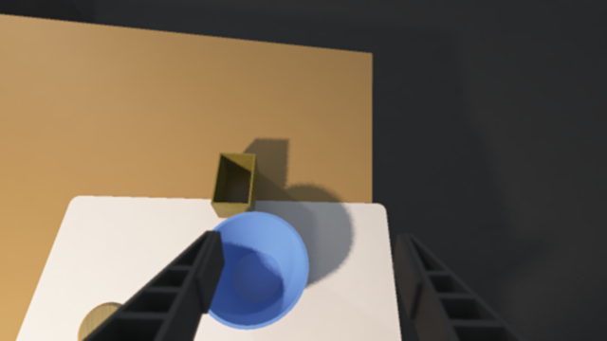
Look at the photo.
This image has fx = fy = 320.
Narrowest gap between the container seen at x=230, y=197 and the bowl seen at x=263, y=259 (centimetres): 2
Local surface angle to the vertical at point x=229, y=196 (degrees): 89
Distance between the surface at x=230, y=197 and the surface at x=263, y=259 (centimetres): 12
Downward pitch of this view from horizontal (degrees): 62
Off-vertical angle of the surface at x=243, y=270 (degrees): 90
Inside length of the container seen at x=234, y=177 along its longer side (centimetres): 9
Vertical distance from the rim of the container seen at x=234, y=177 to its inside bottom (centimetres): 6
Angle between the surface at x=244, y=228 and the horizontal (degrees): 68
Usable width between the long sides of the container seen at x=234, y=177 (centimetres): 5
